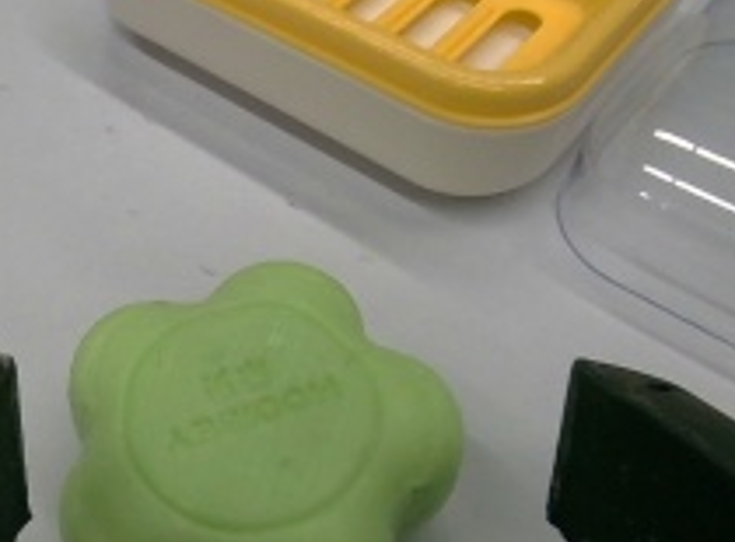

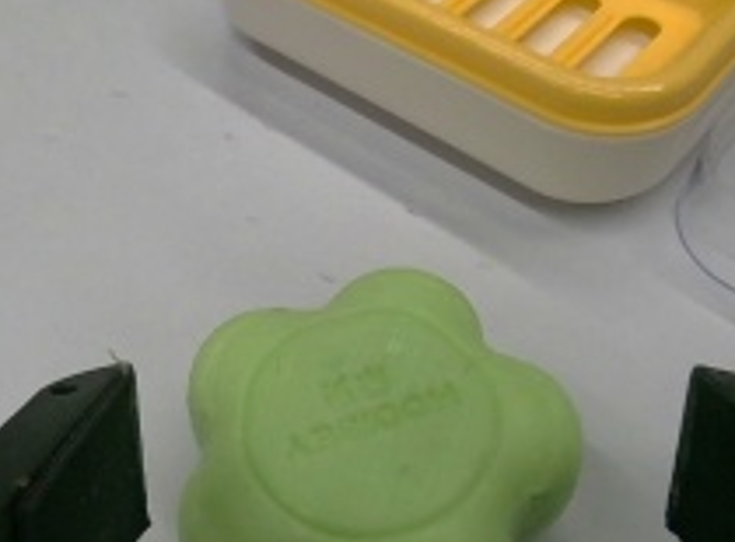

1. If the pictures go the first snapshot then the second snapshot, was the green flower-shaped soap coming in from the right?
no
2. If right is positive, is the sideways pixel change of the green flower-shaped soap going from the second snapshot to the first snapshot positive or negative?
negative
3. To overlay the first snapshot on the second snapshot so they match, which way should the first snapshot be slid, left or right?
right
